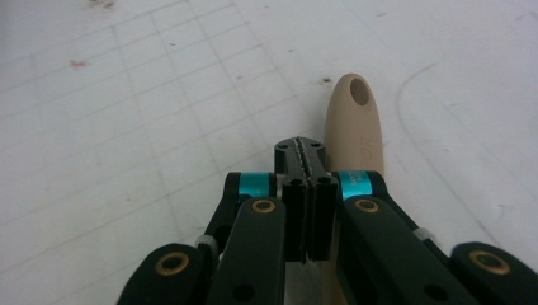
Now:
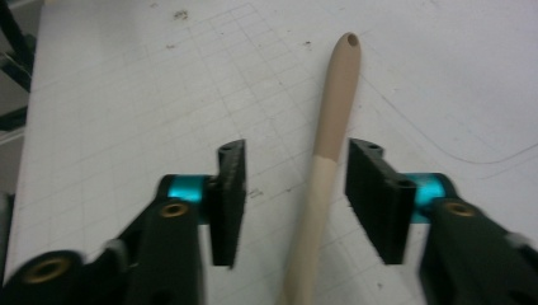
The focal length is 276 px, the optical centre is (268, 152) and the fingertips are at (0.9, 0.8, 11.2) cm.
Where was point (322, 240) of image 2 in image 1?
out of view
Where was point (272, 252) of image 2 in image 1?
out of view
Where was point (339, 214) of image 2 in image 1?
out of view
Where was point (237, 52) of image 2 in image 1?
[199, 89]
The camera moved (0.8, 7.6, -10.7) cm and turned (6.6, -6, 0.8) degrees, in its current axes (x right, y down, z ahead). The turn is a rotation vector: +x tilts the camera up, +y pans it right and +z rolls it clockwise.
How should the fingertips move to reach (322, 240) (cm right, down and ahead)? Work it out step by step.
Same point in image 1: out of view, so can't triangulate
Estimated depth ≈ 14.9 cm
Right of the camera = (x − centre x) × depth ÷ focal length = (322 − 268) × 14.9 ÷ 276 = 2.9 cm
Down from the camera = (y − centre y) × depth ÷ focal length = (240 − 152) × 14.9 ÷ 276 = 4.8 cm
Offset = (right, down, depth) − fingertips = (2.9, 4.8, 14.9) − (0.9, 0.8, 11.2) = (2.0, 4.0, 3.7) cm
If I closed now, would that point be between the fingertips? no
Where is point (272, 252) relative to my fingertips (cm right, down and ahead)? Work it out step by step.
Same point in image 1: out of view, so can't triangulate
Estimated depth ≈ 15.0 cm
Right of the camera = (x − centre x) × depth ÷ focal length = (272 − 268) × 15.0 ÷ 276 = 0.2 cm
Down from the camera = (y − centre y) × depth ÷ focal length = (252 − 152) × 15.0 ÷ 276 = 5.4 cm
Offset = (right, down, depth) − fingertips = (0.2, 5.4, 15.0) − (0.9, 0.8, 11.2) = (-0.7, 4.6, 3.8) cm
If I closed now, would that point be between the fingertips? no
